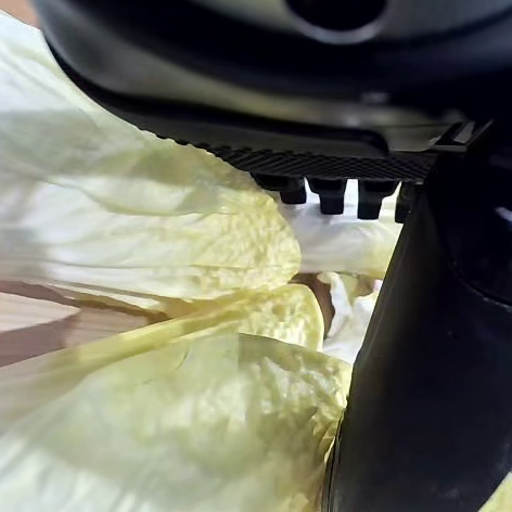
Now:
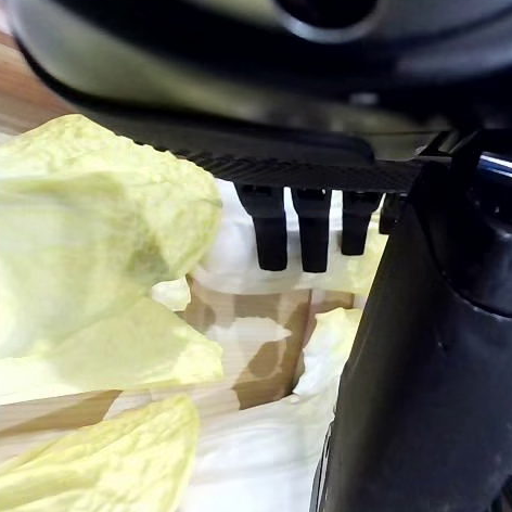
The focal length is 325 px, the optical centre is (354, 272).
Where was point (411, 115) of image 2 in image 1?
on the gripper
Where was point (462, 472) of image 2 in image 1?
on the gripper
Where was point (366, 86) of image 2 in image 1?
on the gripper
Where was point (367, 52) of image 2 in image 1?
on the gripper
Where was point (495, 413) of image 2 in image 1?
on the gripper
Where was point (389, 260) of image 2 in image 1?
on the gripper
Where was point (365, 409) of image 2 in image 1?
on the gripper
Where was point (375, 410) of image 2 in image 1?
on the gripper
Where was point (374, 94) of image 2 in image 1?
on the gripper
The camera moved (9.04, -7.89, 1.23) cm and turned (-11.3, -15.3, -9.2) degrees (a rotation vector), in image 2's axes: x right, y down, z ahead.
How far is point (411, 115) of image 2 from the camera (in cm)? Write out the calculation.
In image 1: it moves with the camera, so can't triangulate
Depth ~ 4.4 cm
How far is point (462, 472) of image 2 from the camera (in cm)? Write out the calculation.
In image 1: it moves with the camera, so can't triangulate
Depth ~ 5.9 cm
